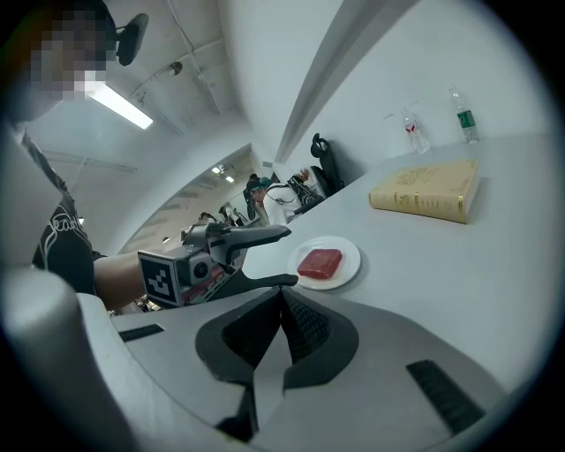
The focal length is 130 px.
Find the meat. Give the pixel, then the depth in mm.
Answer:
[320,264], 208 mm

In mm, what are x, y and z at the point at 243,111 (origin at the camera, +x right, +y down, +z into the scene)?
(-796, -2234, 2142)

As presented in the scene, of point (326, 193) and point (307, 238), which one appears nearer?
point (307, 238)

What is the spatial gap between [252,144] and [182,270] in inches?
117.37

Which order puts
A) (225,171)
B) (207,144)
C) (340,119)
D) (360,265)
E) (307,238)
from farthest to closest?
(225,171) → (207,144) → (340,119) → (307,238) → (360,265)

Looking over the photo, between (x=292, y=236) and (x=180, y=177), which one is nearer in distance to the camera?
(x=292, y=236)

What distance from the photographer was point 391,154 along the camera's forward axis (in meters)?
0.62

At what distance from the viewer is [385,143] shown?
2.035 ft

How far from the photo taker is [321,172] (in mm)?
1084

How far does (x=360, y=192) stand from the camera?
0.45 meters

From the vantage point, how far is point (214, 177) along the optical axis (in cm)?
397.3

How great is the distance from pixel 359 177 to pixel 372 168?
176 mm

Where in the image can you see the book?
(428,189)

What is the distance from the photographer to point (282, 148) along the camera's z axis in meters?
1.96

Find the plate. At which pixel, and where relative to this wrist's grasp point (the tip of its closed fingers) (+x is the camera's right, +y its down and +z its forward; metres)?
[346, 250], offset (0.117, -0.007, 0.111)

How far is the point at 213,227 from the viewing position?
6.90 inches

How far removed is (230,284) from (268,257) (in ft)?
0.82

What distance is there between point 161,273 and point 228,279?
84 mm

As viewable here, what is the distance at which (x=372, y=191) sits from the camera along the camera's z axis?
28.9 cm

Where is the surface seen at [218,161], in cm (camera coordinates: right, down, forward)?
(-132.7, -128.6, 244.1)
